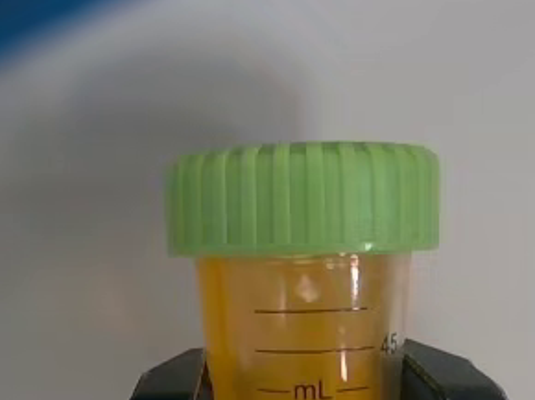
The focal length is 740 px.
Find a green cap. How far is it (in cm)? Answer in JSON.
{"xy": [303, 196], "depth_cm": 7.9}
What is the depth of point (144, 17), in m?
0.130
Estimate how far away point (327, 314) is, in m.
0.084
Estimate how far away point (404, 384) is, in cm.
8.9
